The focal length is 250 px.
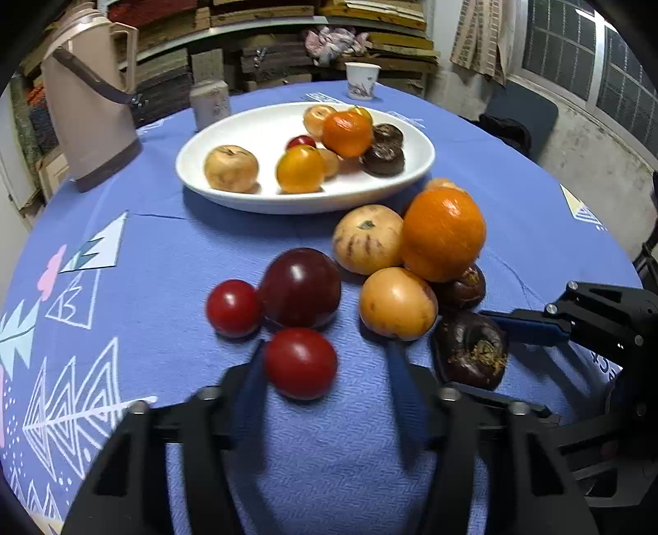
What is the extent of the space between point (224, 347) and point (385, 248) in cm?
10.2

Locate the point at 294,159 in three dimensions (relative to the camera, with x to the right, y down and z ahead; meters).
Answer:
(-0.026, -0.085, 0.164)

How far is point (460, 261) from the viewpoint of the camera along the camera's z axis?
0.100 metres

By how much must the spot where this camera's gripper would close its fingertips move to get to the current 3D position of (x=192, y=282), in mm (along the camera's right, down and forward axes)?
(-92, -34, 21)

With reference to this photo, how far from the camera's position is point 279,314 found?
11.0 centimetres

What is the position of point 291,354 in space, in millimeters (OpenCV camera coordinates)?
(-16, 30, 100)

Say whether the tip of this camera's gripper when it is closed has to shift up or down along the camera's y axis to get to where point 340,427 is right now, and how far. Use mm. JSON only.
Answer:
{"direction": "down", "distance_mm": 33}

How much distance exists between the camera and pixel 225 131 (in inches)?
10.00

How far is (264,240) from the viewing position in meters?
0.173

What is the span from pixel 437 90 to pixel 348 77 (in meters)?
1.436

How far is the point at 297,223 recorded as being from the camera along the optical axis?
0.184 m

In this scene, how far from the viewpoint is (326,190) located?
199 mm

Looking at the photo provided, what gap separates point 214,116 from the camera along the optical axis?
1.025ft

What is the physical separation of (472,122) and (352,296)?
1.402 metres

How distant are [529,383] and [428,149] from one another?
215 millimetres

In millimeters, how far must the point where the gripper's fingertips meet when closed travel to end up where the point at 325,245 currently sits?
70

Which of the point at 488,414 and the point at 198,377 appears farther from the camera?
the point at 198,377

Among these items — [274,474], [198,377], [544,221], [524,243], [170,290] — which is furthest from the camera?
[544,221]

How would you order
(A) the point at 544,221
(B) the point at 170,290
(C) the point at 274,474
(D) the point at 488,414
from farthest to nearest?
(A) the point at 544,221
(B) the point at 170,290
(C) the point at 274,474
(D) the point at 488,414

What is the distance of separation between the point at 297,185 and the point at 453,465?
180 mm

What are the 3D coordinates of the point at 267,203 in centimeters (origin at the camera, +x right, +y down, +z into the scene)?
(-3.8, -4.7, 14.7)

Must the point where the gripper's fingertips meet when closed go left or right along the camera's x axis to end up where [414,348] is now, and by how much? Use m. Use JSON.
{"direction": "right", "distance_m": 0.045}

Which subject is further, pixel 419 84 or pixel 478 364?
pixel 419 84

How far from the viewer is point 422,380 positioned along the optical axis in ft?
0.271

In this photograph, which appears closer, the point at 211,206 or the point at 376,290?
the point at 376,290

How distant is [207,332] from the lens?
13.0 centimetres

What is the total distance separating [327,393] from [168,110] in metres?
1.480
